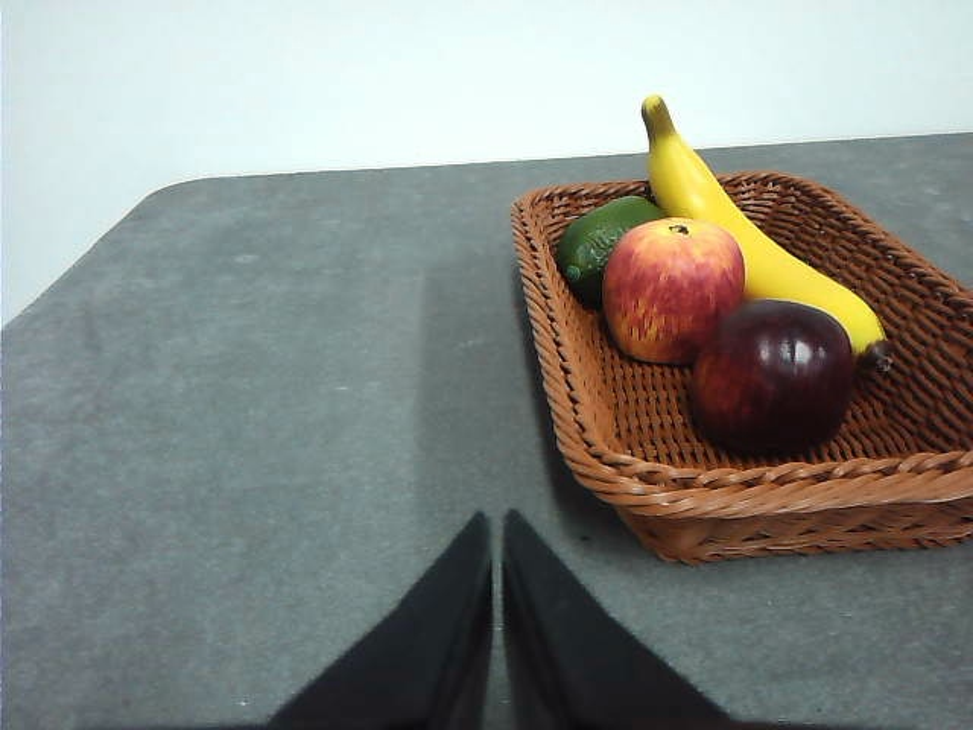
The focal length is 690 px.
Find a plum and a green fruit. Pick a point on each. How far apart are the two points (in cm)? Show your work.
Plum: pixel (771, 371), depth ≈ 26.7 cm
Green fruit: pixel (601, 241), depth ≈ 38.6 cm
Offset across the image ≈ 8.6 cm
Depth offset = 38.6 − 26.7 = 11.9 cm
Distance = √(offset across the image² + depth offset²) = √(8.6² + 11.9²) = 14.7 cm
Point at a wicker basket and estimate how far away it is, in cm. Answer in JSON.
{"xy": [730, 502], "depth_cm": 20.8}
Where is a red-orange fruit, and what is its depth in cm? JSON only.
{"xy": [672, 288], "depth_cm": 32.3}
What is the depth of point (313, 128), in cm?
67.8
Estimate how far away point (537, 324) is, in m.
0.299
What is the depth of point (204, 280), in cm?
49.3
